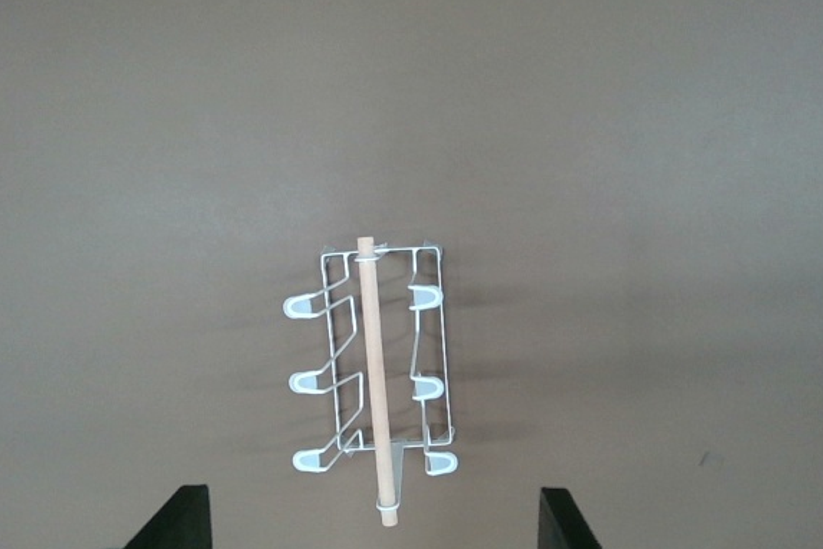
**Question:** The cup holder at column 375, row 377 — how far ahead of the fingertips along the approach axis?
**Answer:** approx. 30.1 cm

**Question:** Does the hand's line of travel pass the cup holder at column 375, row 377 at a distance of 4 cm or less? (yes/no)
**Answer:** yes

